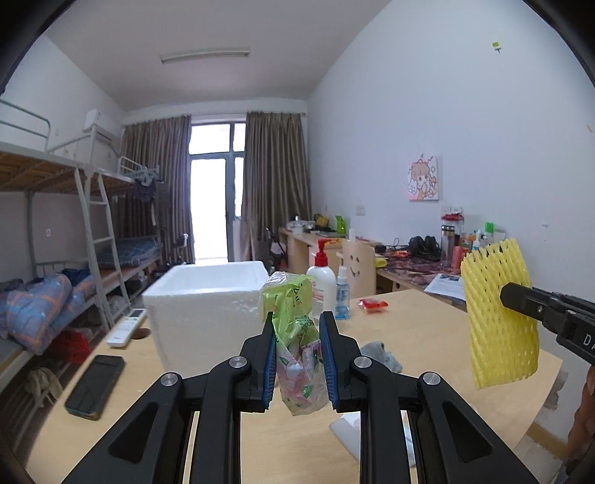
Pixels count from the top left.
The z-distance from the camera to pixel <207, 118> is 311.7 centimetres.
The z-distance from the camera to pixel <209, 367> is 27.2 centimetres.
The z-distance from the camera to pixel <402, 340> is 42.2 centimetres.
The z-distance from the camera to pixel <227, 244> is 369.4 centimetres.
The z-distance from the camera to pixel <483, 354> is 11.7 centimetres.
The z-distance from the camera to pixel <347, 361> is 8.2 centimetres.
